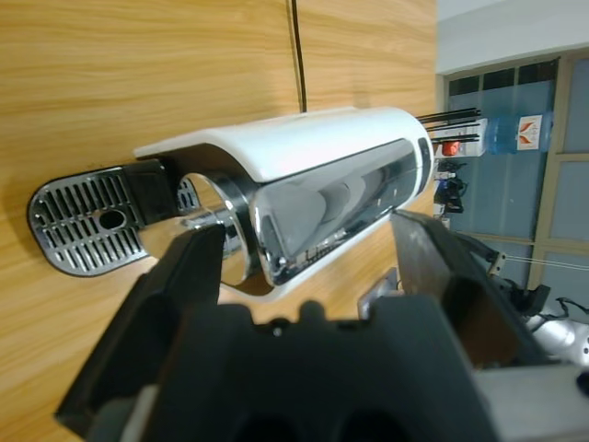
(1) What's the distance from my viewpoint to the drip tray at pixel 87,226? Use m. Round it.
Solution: 0.2 metres
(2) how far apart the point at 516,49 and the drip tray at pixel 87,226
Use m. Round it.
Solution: 3.0 metres
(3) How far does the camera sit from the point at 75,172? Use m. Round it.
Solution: 0.2 metres
